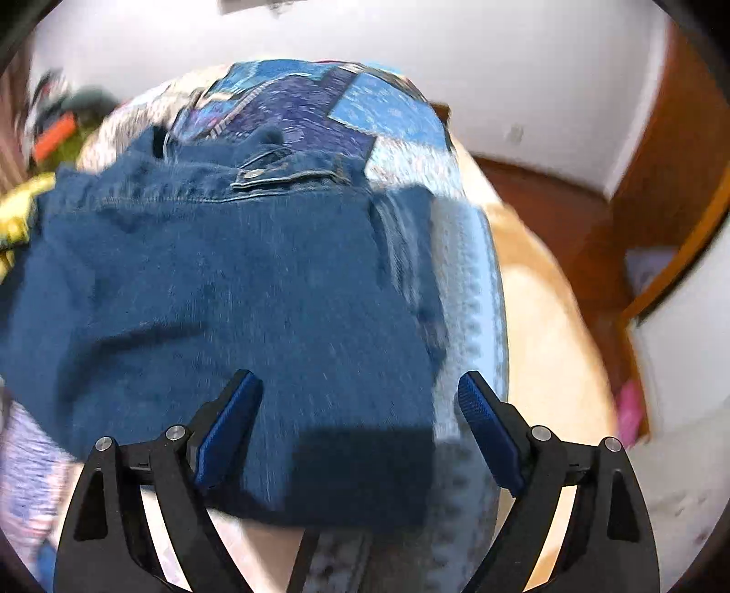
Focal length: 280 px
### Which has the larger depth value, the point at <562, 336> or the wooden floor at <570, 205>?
The more distant is the wooden floor at <570, 205>.

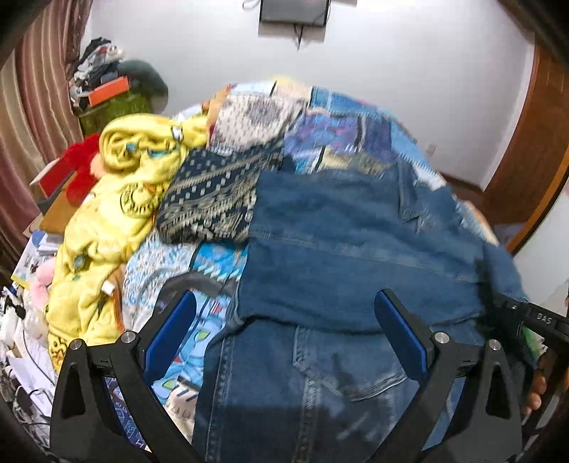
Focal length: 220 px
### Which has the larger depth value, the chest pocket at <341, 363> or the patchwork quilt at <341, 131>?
The more distant is the patchwork quilt.

